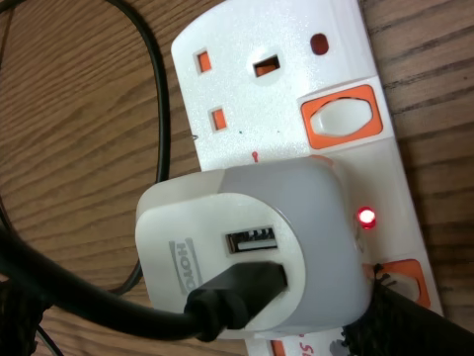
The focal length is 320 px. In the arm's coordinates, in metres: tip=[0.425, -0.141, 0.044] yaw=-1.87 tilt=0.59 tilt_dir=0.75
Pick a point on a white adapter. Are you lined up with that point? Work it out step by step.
White adapter: at (224, 218)
Going straight down, the gripper lands at: (197, 294)
Error right in the picture ≈ 0.010 m
Error up in the picture ≈ 0.025 m
Picture right, in the arm's axes = (cos(yaw), sin(yaw)) = (cos(-1.87), sin(-1.87)) = (-0.295, -0.956)
Picture up, in the arm's axes = (-sin(yaw), cos(yaw)) = (0.956, -0.295)
Move = error right * picture right + error up * picture up = 0.010 * (-0.295, -0.956) + 0.025 * (0.956, -0.295) = (0.021, -0.017) m
New position = tip + move = (0.425, -0.141) + (0.021, -0.017) = (0.446, -0.158) m
Distance to move = sqrt(0.021^2 + (-0.017)^2) = 0.027 m
Lined up (within 0.02 m)? 0.027 >= 0.02, so no
